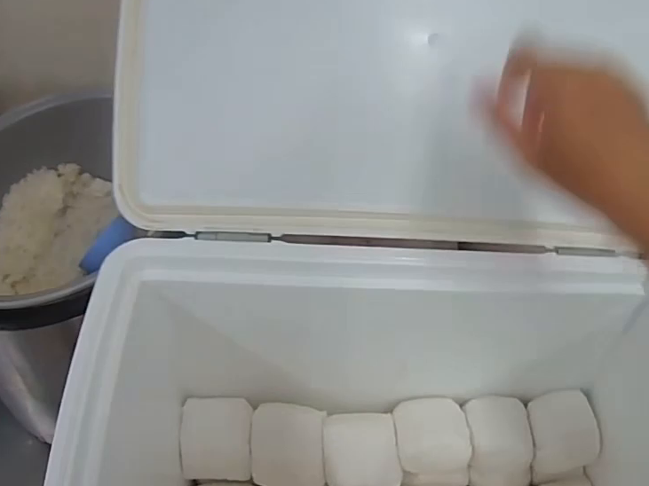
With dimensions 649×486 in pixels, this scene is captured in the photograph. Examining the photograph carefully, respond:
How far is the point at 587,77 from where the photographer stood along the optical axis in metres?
0.250

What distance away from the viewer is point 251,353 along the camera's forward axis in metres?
0.479

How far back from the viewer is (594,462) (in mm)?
484

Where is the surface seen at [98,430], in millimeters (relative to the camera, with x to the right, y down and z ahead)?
(-151, 117, 320)

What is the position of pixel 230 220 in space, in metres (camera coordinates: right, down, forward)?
(-0.074, -0.018, 0.427)

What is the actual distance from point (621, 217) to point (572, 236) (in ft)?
0.577

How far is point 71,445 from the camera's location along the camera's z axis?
0.982 feet

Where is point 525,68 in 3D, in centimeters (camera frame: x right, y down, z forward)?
(10.9, -10.0, 28.2)

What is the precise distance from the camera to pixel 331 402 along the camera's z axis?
50.9 centimetres

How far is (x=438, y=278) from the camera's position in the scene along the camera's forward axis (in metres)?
0.443

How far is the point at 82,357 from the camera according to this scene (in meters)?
0.343

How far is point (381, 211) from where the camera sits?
41.5 cm

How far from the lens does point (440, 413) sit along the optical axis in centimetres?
49.5
